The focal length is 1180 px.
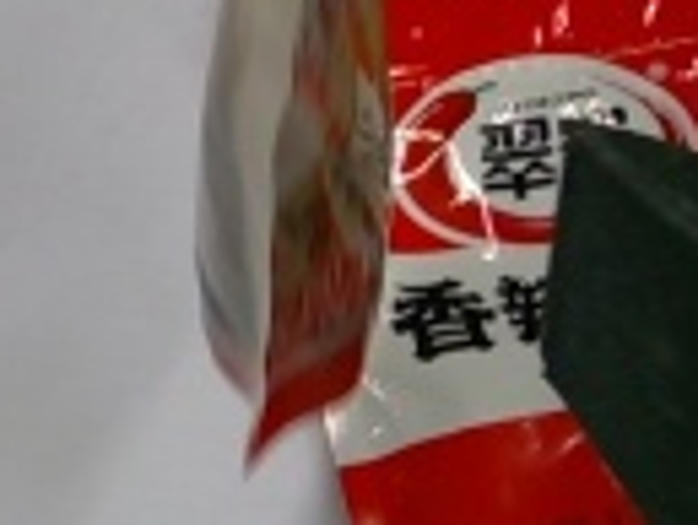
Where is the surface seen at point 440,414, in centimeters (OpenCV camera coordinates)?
(2.0, 3.5, 29.6)

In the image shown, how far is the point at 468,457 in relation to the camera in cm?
28.9

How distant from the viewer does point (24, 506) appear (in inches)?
11.52

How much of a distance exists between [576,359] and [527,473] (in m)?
0.18

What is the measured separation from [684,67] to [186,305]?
161mm

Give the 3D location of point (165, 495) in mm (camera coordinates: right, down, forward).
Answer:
(-46, 58, 295)

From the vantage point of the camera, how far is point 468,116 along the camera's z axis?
1.168ft

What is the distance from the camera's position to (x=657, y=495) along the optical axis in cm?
9.5

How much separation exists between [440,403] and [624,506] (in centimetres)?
4.5

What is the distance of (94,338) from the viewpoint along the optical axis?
1.046 ft

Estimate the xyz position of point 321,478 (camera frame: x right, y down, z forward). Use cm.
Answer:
(-0.8, 5.2, 29.9)

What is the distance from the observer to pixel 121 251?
0.33m

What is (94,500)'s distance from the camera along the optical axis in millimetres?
294

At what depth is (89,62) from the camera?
37.3 cm

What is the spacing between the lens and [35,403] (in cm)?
30.8
